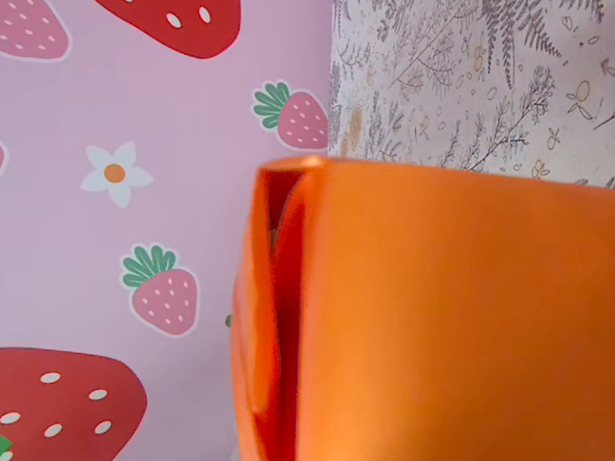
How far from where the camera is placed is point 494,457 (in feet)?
0.25

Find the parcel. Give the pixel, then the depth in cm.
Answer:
[527, 360], 7.6 cm

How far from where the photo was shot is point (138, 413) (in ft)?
2.33

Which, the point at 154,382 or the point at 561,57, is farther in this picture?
the point at 154,382

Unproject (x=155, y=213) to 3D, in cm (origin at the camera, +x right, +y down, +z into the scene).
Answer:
(-15.1, -1.4, 72.5)

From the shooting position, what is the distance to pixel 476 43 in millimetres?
336

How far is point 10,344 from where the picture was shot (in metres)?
0.69

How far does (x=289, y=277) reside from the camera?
93mm

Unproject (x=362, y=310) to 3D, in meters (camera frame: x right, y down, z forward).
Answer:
(0.007, 0.010, 0.077)

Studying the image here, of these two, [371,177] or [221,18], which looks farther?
[221,18]

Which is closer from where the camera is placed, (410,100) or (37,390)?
(410,100)

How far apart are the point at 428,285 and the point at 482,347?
0.01 m

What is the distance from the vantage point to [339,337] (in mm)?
79

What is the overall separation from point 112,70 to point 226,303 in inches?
10.05

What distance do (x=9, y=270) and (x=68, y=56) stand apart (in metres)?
0.21

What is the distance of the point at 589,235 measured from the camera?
7.8 cm

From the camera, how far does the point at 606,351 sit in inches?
2.99

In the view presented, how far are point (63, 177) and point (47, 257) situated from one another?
7.8 centimetres
